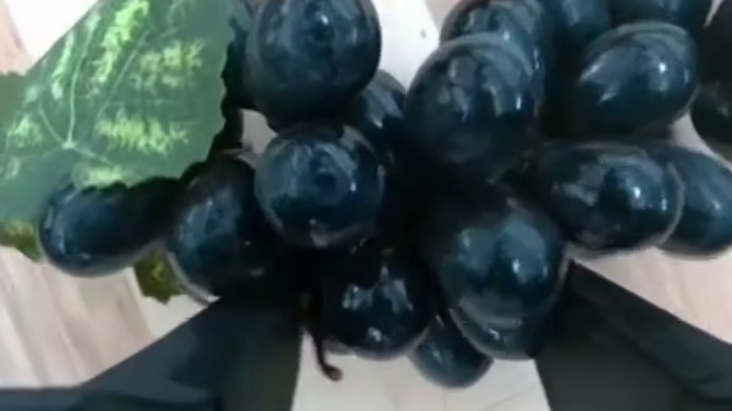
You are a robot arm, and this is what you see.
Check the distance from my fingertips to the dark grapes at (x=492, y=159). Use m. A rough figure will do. Approx. 0.04 meters
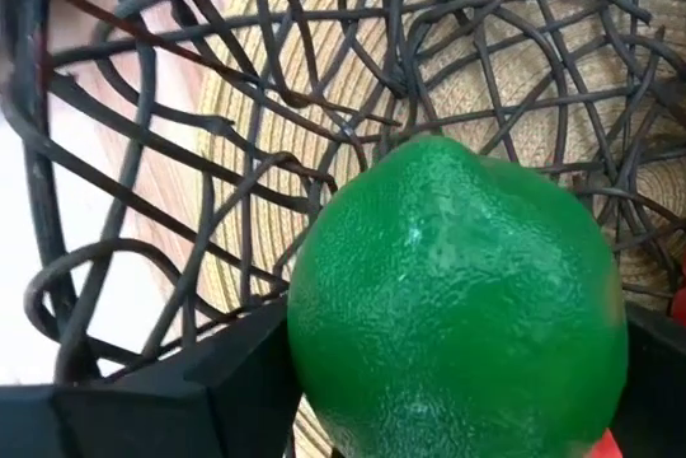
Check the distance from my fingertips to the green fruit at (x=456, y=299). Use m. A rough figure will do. Approx. 0.04 meters
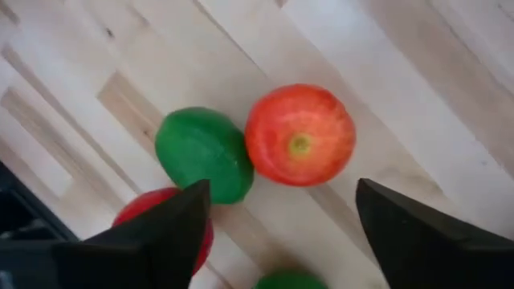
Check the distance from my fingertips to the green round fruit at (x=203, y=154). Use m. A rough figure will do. Approx. 0.09 meters
